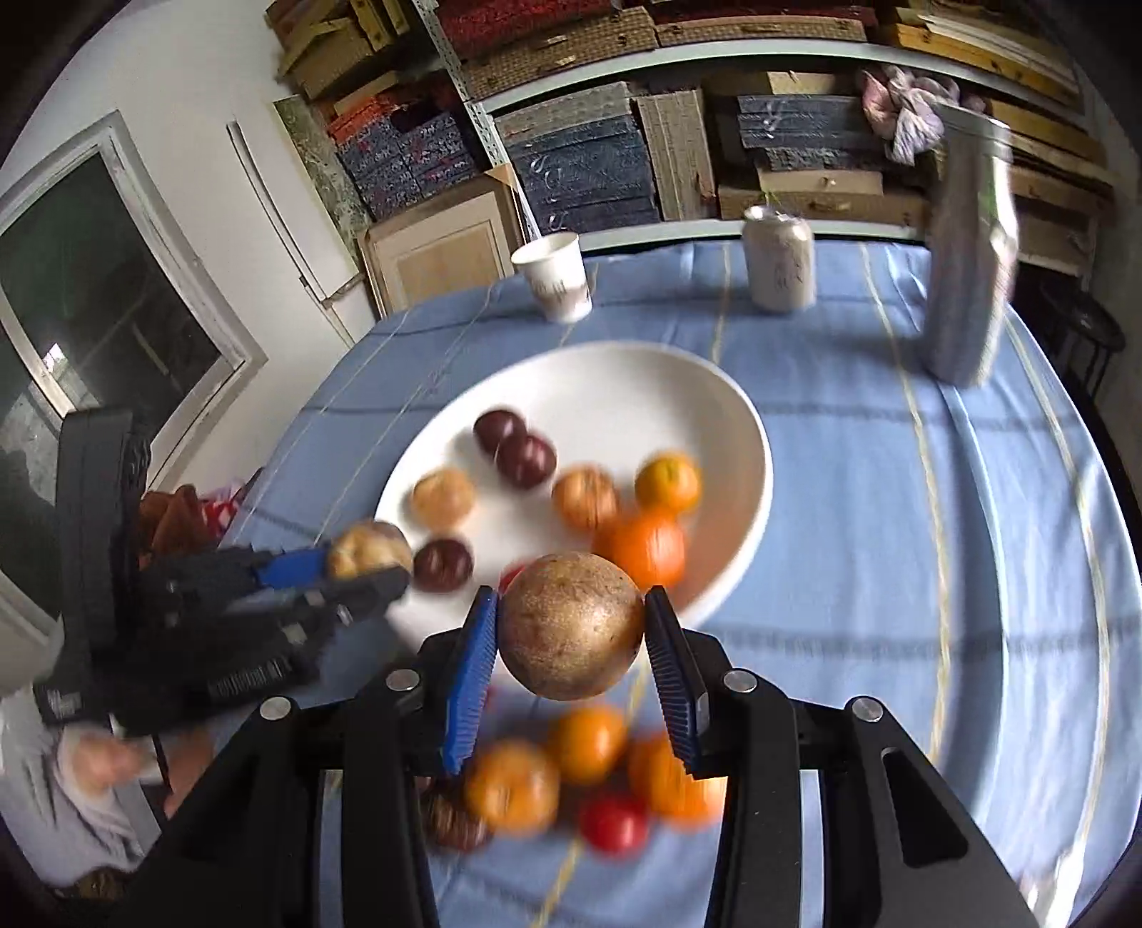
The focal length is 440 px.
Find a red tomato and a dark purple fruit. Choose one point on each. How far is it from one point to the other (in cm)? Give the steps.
Red tomato: pixel (612, 823), depth ≈ 14.0 cm
Dark purple fruit: pixel (493, 427), depth ≈ 30.0 cm
Offset in the image plane ≈ 19.2 cm
Depth offset = 30.0 - 14.0 = 16.0 cm
Total distance = √(offset in the image plane² + depth offset²) = √(19.2² + 16.0²) = 25.0 cm
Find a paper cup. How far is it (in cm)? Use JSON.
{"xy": [549, 262], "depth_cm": 38.9}
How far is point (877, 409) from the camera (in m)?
0.252
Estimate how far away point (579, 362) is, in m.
0.337
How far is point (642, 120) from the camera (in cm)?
85.9
